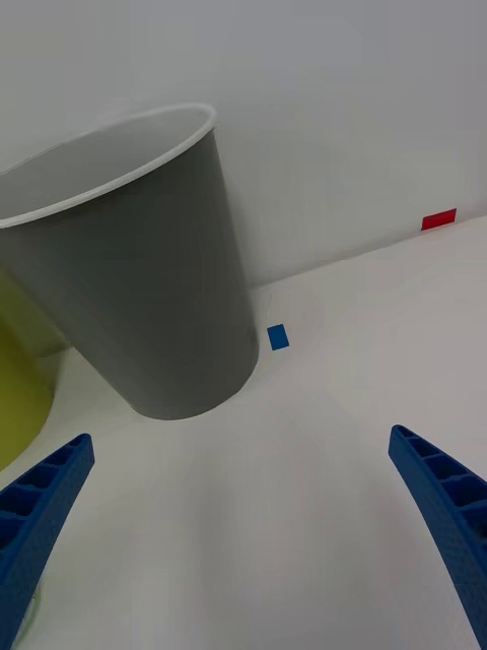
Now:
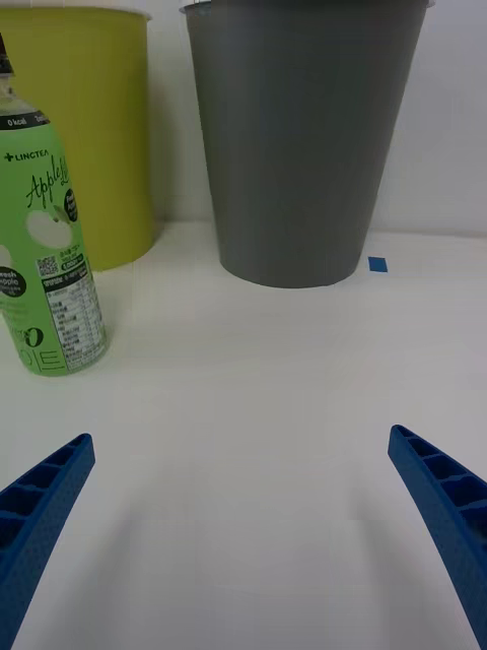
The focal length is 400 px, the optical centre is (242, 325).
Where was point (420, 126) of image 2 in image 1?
[266, 180]
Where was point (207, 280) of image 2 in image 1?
[119, 434]
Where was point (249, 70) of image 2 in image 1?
[51, 275]
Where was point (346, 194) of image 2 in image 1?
[214, 321]
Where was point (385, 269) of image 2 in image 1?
[285, 342]
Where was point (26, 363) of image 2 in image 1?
out of view
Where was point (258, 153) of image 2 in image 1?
[105, 331]
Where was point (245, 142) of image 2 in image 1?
[86, 326]
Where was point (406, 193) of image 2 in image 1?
[280, 240]
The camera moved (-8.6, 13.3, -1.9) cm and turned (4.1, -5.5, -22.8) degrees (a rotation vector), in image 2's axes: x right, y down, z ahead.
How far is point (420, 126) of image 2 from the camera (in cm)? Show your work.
Same point in image 1: (266, 180)
Lens distortion: small
Corrected for the turn = (266, 180) rotated by (-4.1, 5.5, 22.8) degrees = (352, 237)
Parallax in y = 237 - 126 = 111 px
Pixels from centre = 237 - 325 = -88 px
Depth = (focal length * move down - pixels from centre * move ahead) / parallax = (400 * 13.3 - (-88) * (-1.9)) / 111 = (5320 - 167.2) / 111 = 5152.8 / 111 = 46.4 cm
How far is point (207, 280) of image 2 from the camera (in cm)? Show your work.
Same point in image 1: (119, 434)
Lens distortion: small
Corrected for the turn = (119, 434) rotated by (-4.1, 5.5, 22.8) degrees = (120, 412)
Parallax in y = 412 - 280 = 132 px
Pixels from centre = 412 - 325 = 87 px
Depth = (focal length * move down - pixels from centre * move ahead) / parallax = (400 * 13.3 - 87 * (-1.9)) / 132 = (5320 - (-165.3)) / 132 = 5485.3 / 132 = 41.6 cm
